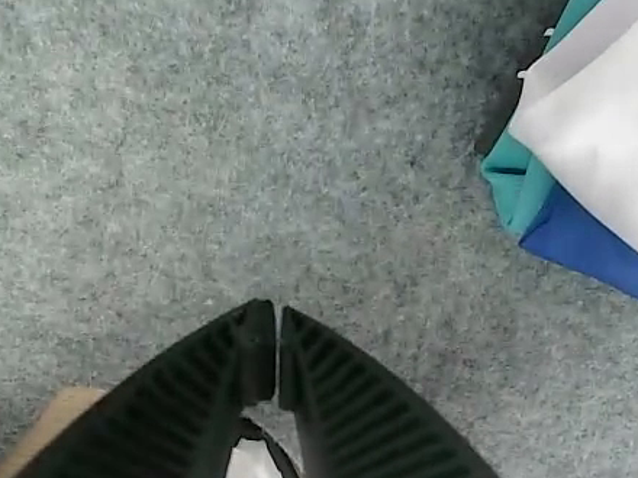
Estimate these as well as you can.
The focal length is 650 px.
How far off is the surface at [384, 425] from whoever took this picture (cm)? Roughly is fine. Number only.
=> 10
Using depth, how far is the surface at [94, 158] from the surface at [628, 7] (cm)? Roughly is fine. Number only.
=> 17
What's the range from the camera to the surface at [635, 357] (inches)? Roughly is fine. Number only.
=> 10
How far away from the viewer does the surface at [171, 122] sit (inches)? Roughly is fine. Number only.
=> 9
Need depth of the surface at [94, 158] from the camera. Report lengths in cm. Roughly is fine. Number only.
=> 22
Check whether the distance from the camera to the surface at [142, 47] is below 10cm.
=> No
